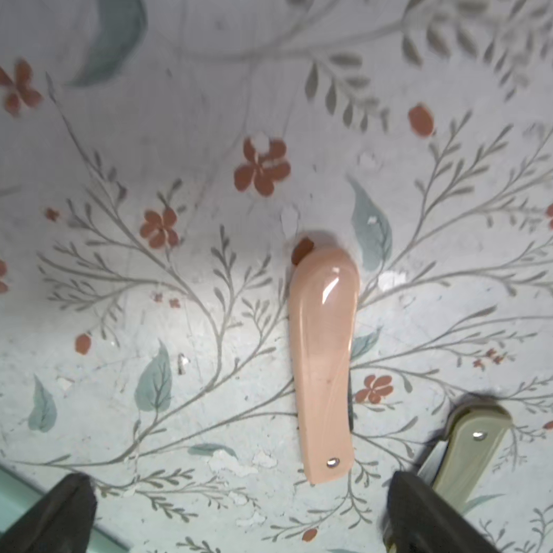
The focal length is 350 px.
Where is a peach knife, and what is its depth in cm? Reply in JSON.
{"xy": [324, 280], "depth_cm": 11.9}
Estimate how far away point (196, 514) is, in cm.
17.3
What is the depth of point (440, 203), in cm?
11.7
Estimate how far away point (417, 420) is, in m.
0.163
